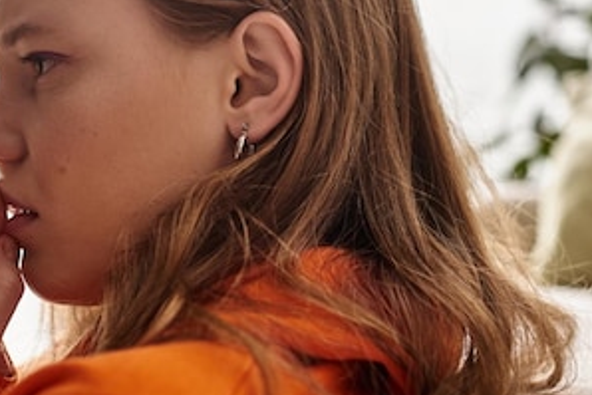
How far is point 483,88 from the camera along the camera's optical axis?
3148 mm

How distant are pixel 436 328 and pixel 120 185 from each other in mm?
214

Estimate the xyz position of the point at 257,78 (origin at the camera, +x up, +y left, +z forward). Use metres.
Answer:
(0.08, 0.02, 0.81)

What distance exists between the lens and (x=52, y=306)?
1136 mm

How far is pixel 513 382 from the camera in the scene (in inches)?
30.3

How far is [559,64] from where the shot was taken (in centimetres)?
257

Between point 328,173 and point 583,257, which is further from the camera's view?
point 583,257

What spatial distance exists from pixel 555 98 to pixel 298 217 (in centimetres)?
248

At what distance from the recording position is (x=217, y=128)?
0.80 metres

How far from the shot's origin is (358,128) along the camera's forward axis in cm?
83

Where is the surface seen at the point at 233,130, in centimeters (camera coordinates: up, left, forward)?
(4, 4, 80)

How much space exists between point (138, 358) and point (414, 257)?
275mm

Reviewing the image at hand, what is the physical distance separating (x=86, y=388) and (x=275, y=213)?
10.2 inches

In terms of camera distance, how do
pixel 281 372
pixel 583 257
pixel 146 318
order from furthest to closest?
1. pixel 583 257
2. pixel 146 318
3. pixel 281 372

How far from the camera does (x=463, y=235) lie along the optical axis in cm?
87

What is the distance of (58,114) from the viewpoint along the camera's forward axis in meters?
0.79

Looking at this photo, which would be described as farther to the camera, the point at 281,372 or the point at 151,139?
the point at 151,139

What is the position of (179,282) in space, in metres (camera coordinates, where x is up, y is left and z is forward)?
(-0.05, 0.07, 0.72)

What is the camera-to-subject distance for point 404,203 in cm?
82

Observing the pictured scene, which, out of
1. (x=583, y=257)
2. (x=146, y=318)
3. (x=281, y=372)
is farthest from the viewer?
(x=583, y=257)

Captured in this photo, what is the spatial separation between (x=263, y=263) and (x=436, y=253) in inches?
5.6

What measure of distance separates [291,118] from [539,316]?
0.21 m
